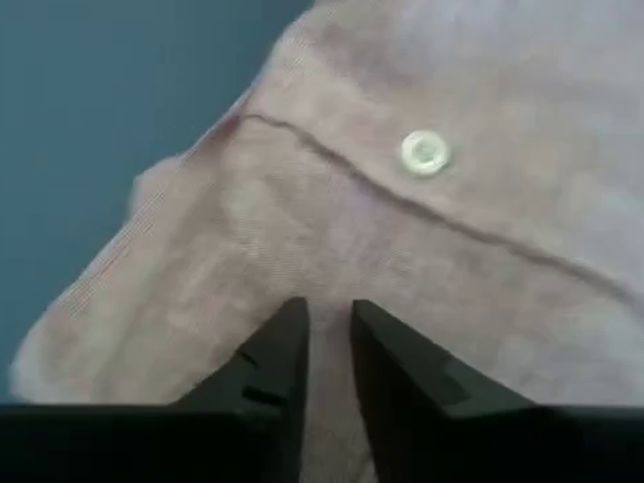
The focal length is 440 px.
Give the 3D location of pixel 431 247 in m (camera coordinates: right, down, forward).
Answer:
(0.029, 0.002, 0.122)

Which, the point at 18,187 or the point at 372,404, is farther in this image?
the point at 18,187

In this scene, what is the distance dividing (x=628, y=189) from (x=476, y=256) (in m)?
0.046

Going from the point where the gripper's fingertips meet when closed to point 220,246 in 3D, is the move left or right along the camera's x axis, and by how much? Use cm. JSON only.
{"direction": "left", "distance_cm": 2.9}

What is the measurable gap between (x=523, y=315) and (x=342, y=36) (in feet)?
0.315

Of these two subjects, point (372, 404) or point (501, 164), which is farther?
point (501, 164)

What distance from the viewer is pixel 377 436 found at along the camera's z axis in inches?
3.29

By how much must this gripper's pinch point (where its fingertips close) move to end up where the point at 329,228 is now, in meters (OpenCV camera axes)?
(0.001, -0.023, 0.013)

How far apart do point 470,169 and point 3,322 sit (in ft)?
0.523

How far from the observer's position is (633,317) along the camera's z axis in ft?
0.382

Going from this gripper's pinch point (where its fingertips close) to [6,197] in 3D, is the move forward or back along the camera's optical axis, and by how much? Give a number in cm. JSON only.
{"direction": "forward", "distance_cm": 4.1}

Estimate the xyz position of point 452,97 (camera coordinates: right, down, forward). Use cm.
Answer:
(3.9, -4.3, 13.4)

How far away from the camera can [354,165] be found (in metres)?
0.125

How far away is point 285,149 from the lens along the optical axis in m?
0.127

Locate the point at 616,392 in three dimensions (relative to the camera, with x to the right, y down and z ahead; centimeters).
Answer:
(7.2, 3.7, 11.3)

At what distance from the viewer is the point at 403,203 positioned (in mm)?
125

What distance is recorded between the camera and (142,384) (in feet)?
0.366

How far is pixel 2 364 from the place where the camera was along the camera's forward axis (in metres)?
0.135

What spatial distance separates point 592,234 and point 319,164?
0.076 m

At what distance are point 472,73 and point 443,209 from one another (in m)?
0.046

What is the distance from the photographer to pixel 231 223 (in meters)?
0.121

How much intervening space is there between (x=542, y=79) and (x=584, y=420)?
124mm

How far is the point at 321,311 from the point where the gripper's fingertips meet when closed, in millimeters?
7

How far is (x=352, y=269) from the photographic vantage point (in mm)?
120

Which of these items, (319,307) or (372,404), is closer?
(372,404)
